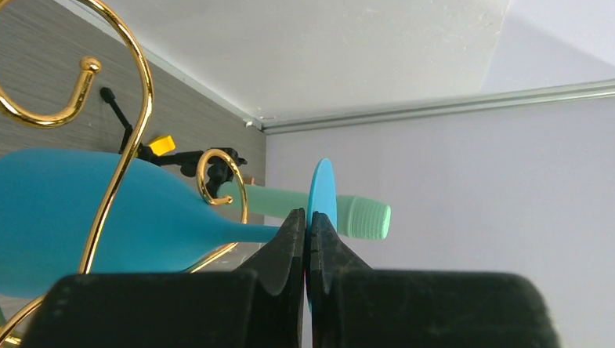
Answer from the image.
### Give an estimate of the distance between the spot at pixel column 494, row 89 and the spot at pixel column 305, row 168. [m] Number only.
0.520

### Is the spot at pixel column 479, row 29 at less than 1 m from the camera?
Yes

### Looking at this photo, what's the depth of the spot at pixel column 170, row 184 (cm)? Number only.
17.2

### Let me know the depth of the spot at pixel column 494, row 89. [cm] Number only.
78.8

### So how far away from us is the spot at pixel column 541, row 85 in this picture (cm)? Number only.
76.4

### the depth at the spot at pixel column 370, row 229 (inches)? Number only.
13.5

